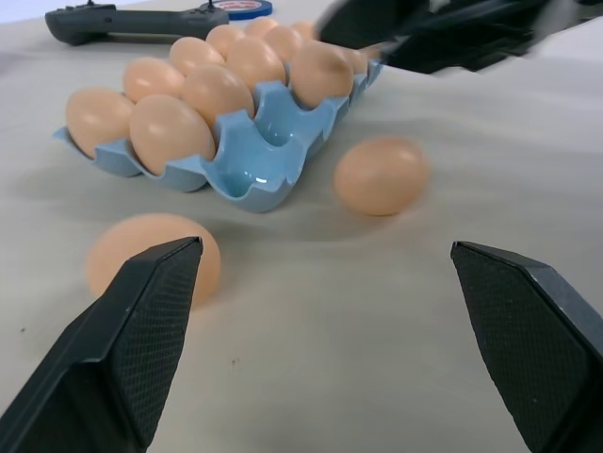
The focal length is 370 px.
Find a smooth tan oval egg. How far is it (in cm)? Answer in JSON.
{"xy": [99, 112], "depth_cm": 21.5}
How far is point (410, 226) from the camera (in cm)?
19.1
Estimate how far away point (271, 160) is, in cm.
20.6
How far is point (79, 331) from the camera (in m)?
0.060
